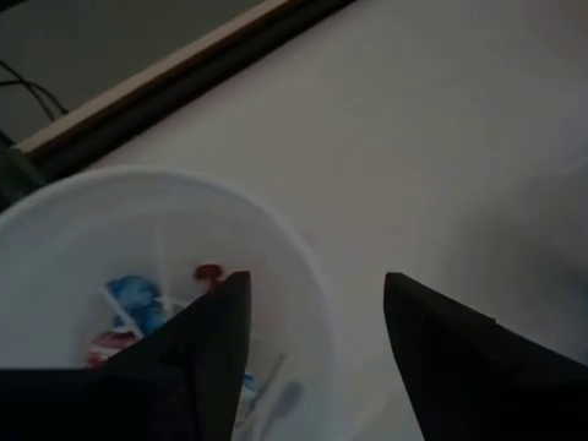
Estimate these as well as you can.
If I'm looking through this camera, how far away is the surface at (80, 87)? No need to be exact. 117 cm
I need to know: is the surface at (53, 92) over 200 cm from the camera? nope
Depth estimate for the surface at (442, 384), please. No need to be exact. 8 cm
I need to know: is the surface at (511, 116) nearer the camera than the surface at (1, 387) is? nope
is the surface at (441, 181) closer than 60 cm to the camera yep
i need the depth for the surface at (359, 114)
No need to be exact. 31 cm
